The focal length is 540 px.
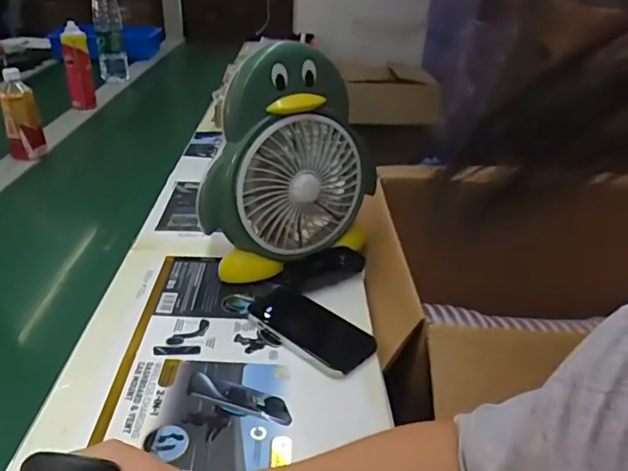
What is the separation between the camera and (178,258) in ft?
2.516

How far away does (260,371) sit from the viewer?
0.573 meters

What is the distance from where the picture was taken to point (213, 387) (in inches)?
21.47

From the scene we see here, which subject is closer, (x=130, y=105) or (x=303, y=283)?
(x=303, y=283)

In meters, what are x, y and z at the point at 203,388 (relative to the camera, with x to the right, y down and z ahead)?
(-0.114, 0.158, 0.541)

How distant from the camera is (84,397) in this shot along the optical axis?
0.536 metres

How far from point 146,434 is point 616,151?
6.475 ft

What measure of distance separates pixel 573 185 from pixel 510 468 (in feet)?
2.809

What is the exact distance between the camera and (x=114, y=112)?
1952 millimetres

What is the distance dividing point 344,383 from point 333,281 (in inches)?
6.89

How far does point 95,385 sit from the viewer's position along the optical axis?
1.811ft

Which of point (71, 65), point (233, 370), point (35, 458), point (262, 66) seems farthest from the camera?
point (71, 65)

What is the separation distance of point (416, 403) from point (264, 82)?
1.316 feet

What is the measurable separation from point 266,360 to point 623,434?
0.367 m

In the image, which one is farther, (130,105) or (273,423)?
(130,105)

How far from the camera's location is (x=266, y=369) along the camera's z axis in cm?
57.5

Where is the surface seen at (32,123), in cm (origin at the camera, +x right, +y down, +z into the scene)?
(-60.1, -24.0, 109.3)

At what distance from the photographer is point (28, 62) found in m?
2.031

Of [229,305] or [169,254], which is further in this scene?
[169,254]

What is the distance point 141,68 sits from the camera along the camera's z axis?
1976 millimetres

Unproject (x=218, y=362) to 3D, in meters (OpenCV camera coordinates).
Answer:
(-0.105, 0.140, 0.579)

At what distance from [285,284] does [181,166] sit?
1.510 feet

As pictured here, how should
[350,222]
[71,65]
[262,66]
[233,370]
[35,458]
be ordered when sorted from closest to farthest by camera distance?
[35,458]
[233,370]
[262,66]
[350,222]
[71,65]
